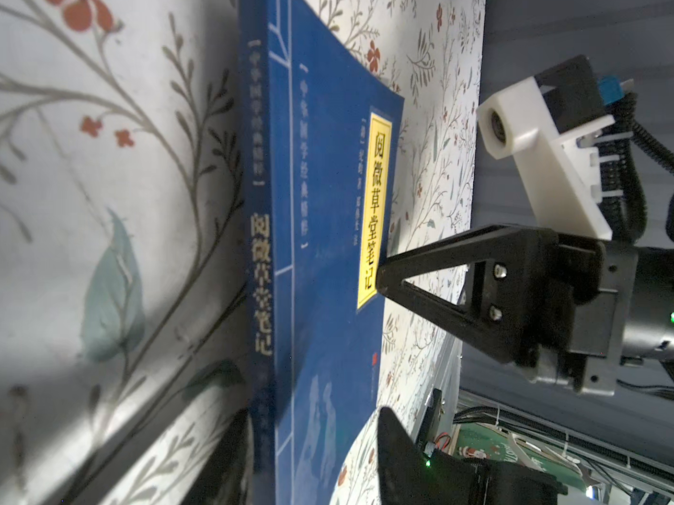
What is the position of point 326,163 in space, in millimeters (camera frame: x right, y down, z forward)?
(-4, -28, 108)

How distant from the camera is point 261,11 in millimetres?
69

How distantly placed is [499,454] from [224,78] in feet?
2.650

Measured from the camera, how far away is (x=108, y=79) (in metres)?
0.063

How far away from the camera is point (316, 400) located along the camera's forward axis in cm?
12.6

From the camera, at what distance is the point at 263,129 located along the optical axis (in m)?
0.075

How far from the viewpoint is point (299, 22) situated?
3.18 inches

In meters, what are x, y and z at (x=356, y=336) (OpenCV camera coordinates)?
(0.009, 0.040, 0.167)

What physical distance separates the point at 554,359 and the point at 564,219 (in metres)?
0.068

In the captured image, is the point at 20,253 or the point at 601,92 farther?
the point at 601,92

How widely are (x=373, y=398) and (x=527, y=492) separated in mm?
254

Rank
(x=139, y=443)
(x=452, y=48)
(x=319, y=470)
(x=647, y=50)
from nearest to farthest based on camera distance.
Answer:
(x=139, y=443) < (x=319, y=470) < (x=452, y=48) < (x=647, y=50)

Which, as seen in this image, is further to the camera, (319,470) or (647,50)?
(647,50)

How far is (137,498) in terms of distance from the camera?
0.086 metres

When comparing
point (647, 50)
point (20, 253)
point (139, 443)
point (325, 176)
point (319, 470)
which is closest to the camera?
point (20, 253)

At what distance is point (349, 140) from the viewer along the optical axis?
0.123 meters

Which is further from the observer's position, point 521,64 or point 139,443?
point 521,64

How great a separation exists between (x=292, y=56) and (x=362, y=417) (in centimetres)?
18.9

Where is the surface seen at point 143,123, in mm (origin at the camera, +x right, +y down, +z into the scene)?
(-46, -28, 71)

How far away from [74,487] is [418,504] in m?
0.076

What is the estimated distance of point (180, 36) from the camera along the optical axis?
0.248ft

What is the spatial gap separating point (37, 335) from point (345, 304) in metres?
0.105

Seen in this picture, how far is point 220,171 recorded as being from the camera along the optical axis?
93mm
